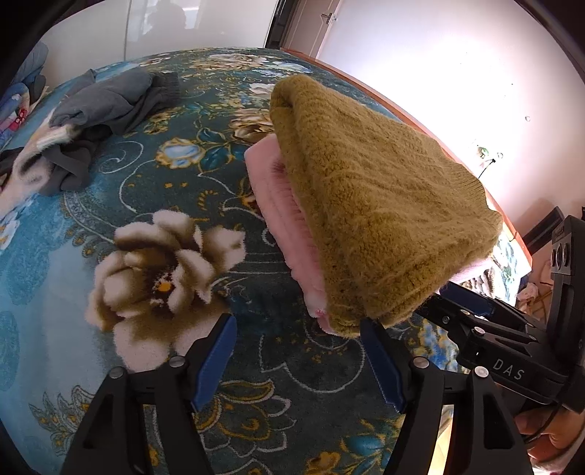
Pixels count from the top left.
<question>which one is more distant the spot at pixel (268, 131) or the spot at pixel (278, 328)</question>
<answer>the spot at pixel (268, 131)</answer>
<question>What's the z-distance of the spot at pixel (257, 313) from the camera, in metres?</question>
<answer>0.179 meters</answer>
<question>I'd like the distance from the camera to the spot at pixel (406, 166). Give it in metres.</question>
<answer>0.166 meters</answer>
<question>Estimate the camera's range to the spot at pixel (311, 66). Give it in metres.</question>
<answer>0.766 meters</answer>
